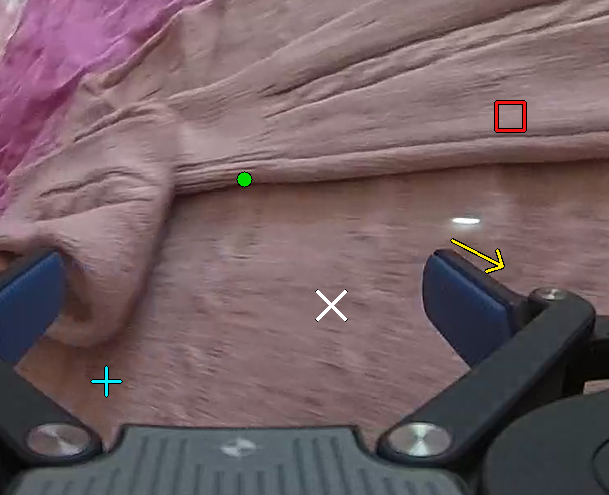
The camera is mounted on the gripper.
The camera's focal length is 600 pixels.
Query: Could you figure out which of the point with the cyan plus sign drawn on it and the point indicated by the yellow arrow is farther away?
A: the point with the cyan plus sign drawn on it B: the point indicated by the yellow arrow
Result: A
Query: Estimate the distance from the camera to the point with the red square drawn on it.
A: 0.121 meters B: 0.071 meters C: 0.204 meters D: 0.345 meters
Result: C
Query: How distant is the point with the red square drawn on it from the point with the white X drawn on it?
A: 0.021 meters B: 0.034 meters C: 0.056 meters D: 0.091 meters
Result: D
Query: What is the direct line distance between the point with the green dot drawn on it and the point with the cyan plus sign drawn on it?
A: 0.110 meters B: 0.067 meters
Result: A
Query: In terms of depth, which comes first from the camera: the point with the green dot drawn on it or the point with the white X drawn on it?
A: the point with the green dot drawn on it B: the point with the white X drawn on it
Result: B
